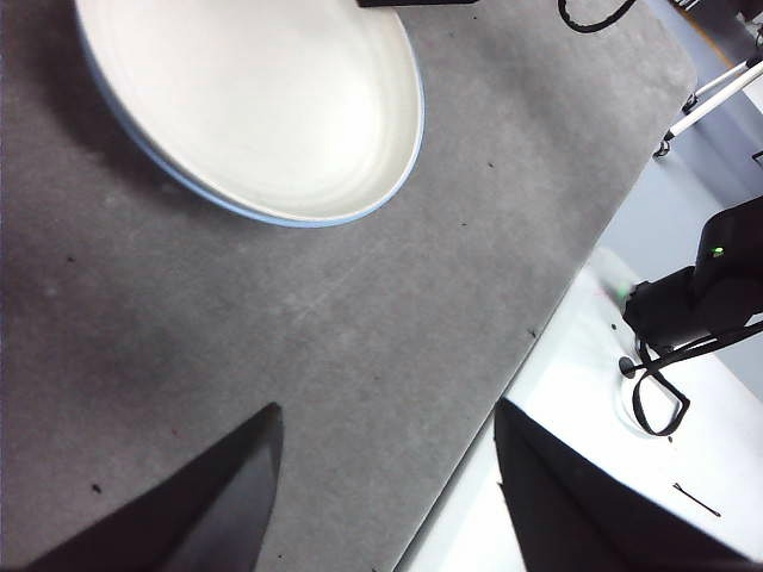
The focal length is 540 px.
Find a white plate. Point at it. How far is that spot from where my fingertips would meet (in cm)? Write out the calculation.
Where the fingertips would meet: at (394, 416), depth ≈ 12.3 cm
White plate: at (279, 106), depth ≈ 35.8 cm
Ahead = object depth − fingertip depth = 35.8 − 12.3 = 23.5 cm
Right of the fingertips ≈ -7.4 cm
Down from the fingertips ≈ -14.9 cm
Straight-line distance = √(ahead² + right² + down²) = √(23.5² + (-7.4)² + (-14.9)²) = 28.8 cm
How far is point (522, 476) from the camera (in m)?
0.100
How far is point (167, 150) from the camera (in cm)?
29.4
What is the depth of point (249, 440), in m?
0.101
